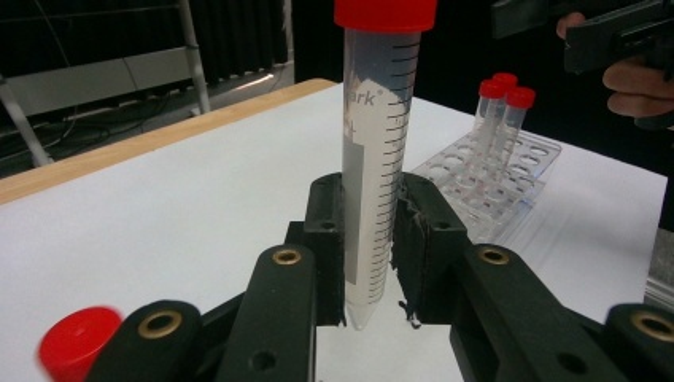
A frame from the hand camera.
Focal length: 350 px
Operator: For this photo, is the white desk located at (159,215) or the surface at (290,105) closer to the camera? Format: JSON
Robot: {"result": "white desk located at (159,215)"}
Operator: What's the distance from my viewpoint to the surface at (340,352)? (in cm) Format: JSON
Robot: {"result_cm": 23.1}
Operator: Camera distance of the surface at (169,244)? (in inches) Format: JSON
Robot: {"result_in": 12.1}
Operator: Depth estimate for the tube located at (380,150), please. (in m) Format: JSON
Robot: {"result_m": 0.077}
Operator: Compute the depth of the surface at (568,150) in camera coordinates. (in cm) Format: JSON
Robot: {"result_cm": 47.0}
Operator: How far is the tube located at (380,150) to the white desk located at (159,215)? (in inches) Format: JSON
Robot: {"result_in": 12.6}
